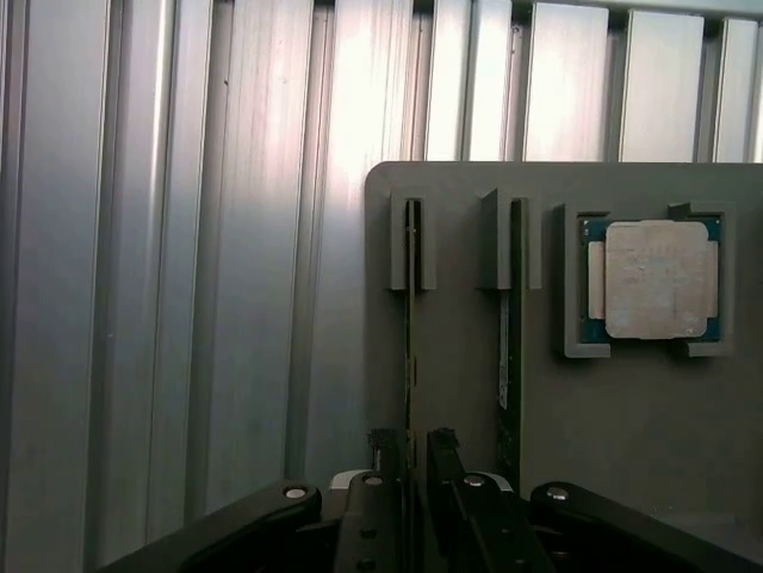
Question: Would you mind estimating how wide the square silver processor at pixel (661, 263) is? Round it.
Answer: about 4 cm

